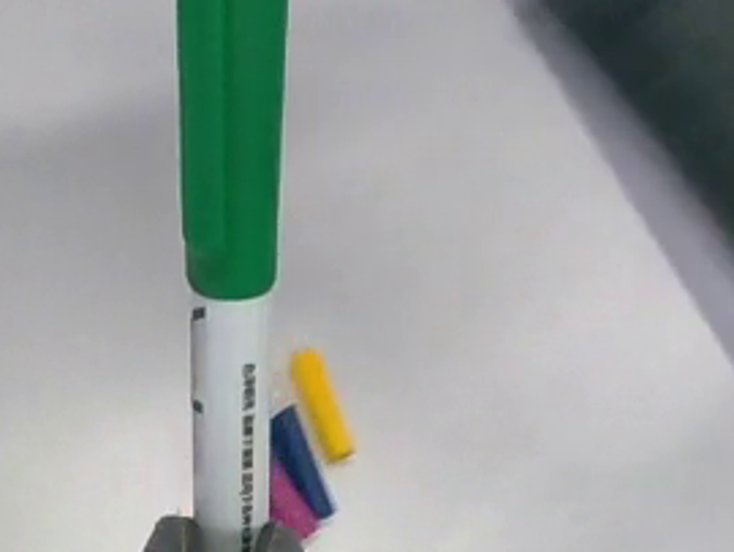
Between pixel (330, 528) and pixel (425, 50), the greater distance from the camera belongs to pixel (425, 50).
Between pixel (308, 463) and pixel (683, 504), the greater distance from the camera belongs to pixel (683, 504).
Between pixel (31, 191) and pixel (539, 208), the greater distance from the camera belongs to pixel (539, 208).
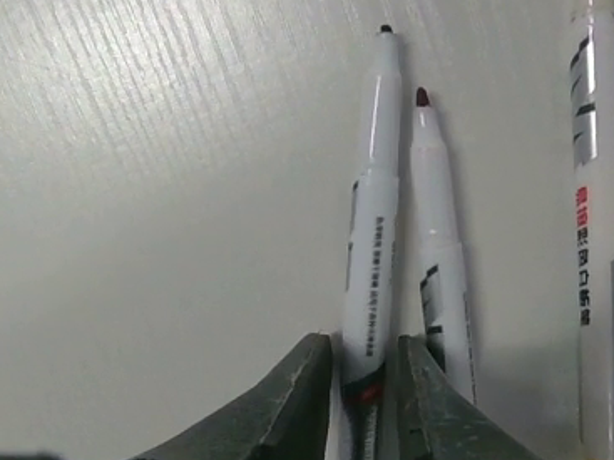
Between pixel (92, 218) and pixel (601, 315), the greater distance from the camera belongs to pixel (92, 218).
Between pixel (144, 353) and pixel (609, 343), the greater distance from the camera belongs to pixel (144, 353).
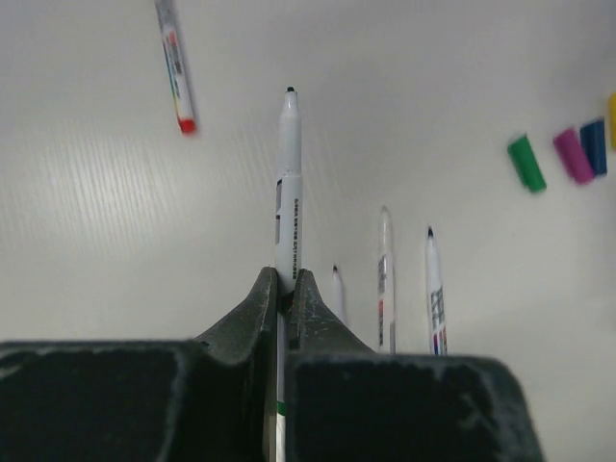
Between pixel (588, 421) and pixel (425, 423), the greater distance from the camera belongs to pixel (588, 421).
